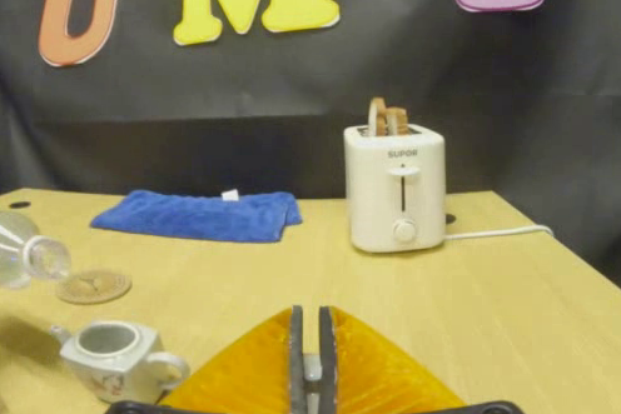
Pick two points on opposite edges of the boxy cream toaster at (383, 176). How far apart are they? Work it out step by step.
Physical size ≈ 12.8 cm
Opposite edges: (345, 178), (445, 173)
Size in the image = √((445 − 345)² + (178 − 173)²) = 100 px
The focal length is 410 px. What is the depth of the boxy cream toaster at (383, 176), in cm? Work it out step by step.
Depth = focal length × physical size / size in the image = 410 × 12.8 / 100 = 52.5 cm
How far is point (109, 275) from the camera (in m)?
0.465
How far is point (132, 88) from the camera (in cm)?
88.6
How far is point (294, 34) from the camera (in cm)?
75.6
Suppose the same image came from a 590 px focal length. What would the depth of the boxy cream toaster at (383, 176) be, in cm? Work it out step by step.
Depth = focal length × physical size / size in the image = 590 × 12.8 / 100 = 75.5 cm
